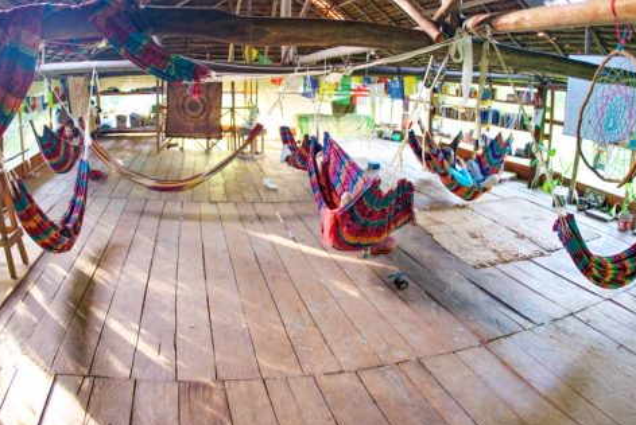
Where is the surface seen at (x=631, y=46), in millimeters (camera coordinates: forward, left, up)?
(4499, -3484, 1896)

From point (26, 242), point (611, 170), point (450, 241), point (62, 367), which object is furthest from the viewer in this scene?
point (611, 170)

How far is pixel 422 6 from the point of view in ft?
17.5

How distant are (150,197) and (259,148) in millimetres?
3472

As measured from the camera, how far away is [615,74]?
2.71 meters

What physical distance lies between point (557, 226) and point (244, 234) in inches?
104

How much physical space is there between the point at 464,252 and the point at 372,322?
158 centimetres

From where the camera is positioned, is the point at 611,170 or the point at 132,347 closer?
the point at 132,347

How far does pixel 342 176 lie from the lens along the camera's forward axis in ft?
12.1

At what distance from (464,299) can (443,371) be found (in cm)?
88

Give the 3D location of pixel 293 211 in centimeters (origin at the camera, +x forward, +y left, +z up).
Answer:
(477, 32, 4)

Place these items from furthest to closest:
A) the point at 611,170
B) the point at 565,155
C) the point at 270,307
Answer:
the point at 565,155, the point at 611,170, the point at 270,307

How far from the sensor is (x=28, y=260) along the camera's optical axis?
316cm

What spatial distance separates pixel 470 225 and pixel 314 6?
543cm

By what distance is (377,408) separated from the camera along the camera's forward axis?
6.89ft

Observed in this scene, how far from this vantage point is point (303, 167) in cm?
549

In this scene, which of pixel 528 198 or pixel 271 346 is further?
pixel 528 198

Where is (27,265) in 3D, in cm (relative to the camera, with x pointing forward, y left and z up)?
(309, 235, -41)

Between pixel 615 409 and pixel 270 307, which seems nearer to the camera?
pixel 615 409

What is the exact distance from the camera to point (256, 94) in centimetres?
953

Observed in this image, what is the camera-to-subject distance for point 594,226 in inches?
191

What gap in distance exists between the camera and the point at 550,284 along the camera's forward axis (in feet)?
11.2

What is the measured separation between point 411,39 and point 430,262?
230 centimetres
